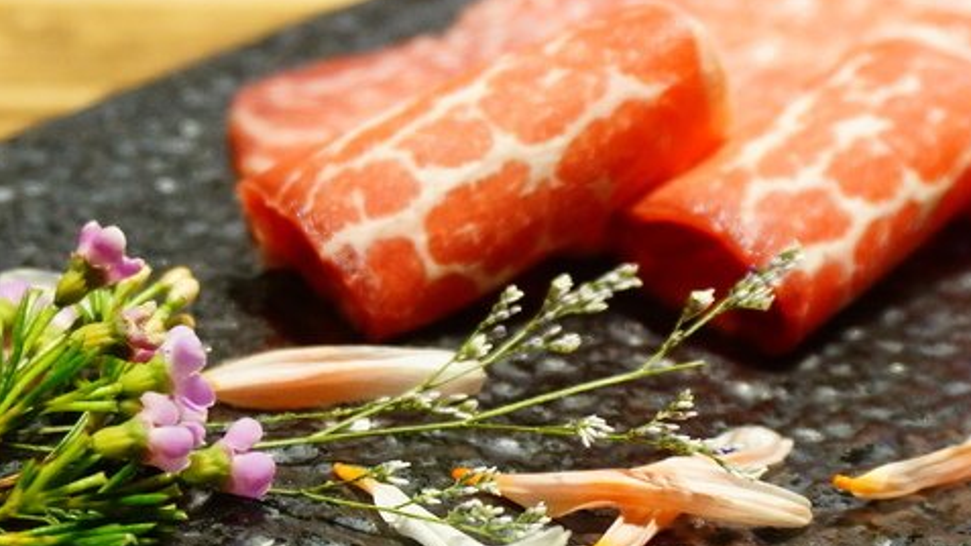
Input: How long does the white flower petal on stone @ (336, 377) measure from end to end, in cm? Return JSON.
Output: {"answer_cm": 3.4}
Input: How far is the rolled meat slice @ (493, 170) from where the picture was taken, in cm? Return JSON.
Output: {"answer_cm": 44.5}
